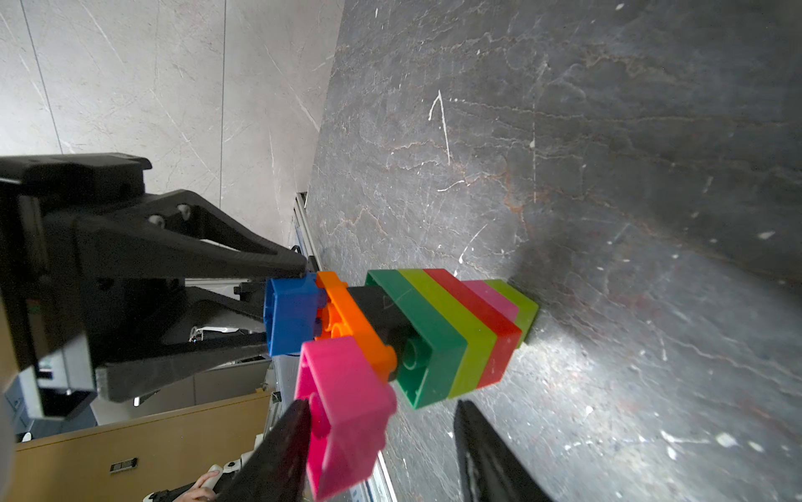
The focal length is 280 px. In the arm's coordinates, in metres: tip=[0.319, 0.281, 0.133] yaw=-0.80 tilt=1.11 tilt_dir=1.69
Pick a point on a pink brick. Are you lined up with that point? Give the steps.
Pink brick: pixel (343, 390)
Spot straight below the gripper: (389, 412)
Offset right in the image ~ 0.004 m
Offset up in the image ~ 0.011 m
Image right, in the arm's axes = (cos(yaw), sin(yaw)) = (cos(-0.80), sin(-0.80)) = (0.697, -0.717)
Image up, in the arm's axes = (-sin(yaw), cos(yaw)) = (0.717, 0.697)
Move = offset right * image right + offset up * image up = 0.004 * (0.697, -0.717) + 0.011 * (0.717, 0.697) = (0.011, 0.005) m
Target = tip + move = (0.319, 0.281) + (0.011, 0.005) = (0.330, 0.286) m
Distance to move = sqrt(0.011**2 + 0.005**2) = 0.012 m
Lined up (within 0.02 m)? 0.012 < 0.02, so yes
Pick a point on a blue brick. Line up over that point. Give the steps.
Blue brick: pixel (290, 312)
Spot straight below the gripper: (389, 412)
Offset right in the image ~ -0.051 m
Offset up in the image ~ 0.028 m
Image right, in the arm's axes = (cos(yaw), sin(yaw)) = (cos(-0.80), sin(-0.80)) = (0.697, -0.717)
Image up, in the arm's axes = (-sin(yaw), cos(yaw)) = (0.717, 0.697)
Move = offset right * image right + offset up * image up = -0.051 * (0.697, -0.717) + 0.028 * (0.717, 0.697) = (-0.015, 0.056) m
Target = tip + move = (0.319, 0.281) + (-0.015, 0.056) = (0.304, 0.337) m
Distance to move = sqrt((-0.015)**2 + 0.056**2) = 0.058 m
Lined up before the move (within 0.02 m)? 0.058 >= 0.02, so no
